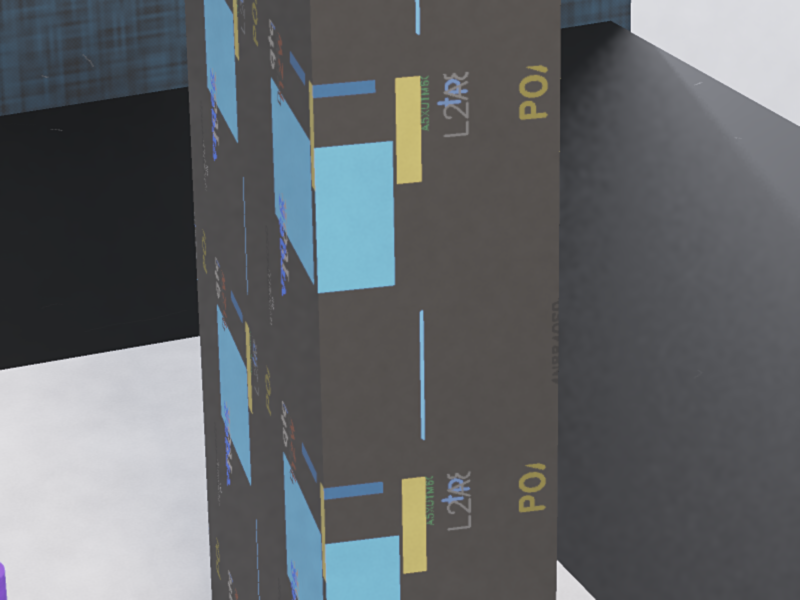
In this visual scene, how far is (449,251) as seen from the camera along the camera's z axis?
671 millimetres

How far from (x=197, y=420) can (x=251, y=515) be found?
23.1 cm

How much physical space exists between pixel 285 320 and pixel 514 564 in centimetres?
8.2

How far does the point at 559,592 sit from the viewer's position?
2.995ft

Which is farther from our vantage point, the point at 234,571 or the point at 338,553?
the point at 234,571

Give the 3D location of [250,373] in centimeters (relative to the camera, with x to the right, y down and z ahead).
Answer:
(-4.0, 2.0, 78.1)

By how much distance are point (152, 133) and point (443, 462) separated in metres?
0.647

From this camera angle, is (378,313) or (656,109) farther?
(656,109)

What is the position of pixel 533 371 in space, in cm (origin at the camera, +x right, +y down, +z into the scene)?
(3.2, 1.7, 68.8)

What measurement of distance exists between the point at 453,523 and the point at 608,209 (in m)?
0.535

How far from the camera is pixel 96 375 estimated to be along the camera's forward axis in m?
1.071

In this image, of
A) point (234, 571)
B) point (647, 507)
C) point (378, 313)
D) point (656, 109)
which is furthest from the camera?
point (656, 109)

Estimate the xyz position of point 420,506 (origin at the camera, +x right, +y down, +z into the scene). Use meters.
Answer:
(0.005, 0.049, 0.695)

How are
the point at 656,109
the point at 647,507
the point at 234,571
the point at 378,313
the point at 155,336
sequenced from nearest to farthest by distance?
1. the point at 378,313
2. the point at 234,571
3. the point at 647,507
4. the point at 155,336
5. the point at 656,109

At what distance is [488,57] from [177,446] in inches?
15.21

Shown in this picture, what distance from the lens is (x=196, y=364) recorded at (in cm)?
107.9

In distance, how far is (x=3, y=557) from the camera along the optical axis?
94.0 centimetres

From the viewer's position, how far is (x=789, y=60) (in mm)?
3222

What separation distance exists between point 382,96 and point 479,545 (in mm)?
118

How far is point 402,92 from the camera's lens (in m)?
0.654

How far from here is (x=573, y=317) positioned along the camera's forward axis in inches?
43.92

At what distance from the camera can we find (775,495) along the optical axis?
97.4cm

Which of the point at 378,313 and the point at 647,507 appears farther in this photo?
the point at 647,507
